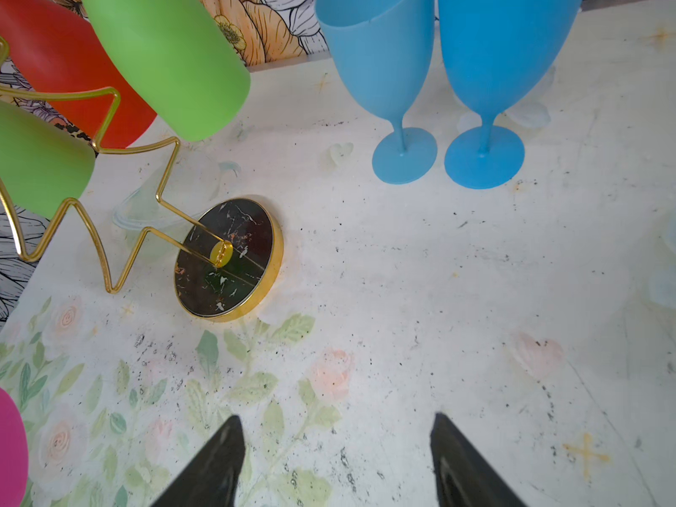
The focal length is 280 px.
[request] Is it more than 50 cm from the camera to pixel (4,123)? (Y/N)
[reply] N
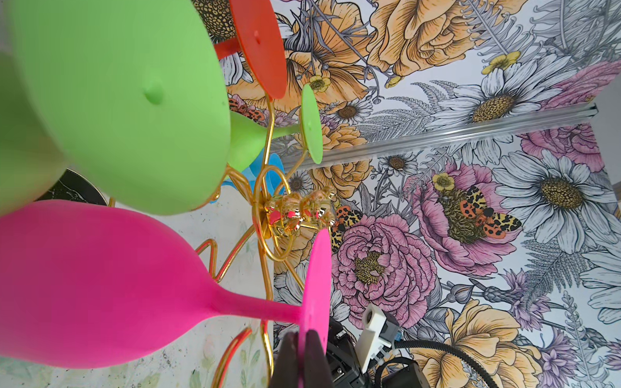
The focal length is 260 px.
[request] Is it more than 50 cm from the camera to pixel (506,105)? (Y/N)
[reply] Y
